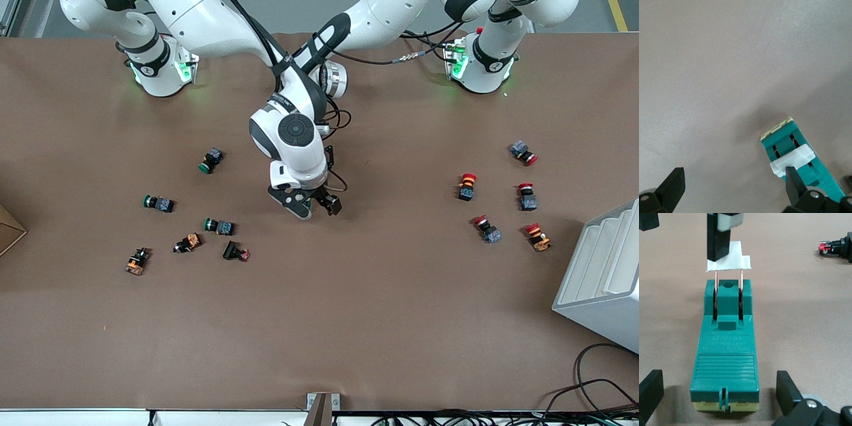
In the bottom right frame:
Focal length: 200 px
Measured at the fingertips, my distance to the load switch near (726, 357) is 40 millimetres.
